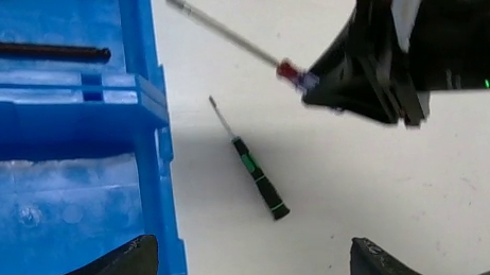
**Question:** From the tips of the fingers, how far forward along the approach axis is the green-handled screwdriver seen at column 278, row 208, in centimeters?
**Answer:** 19.4 centimeters

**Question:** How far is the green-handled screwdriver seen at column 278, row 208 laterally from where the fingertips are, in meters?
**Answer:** Right 0.017 meters

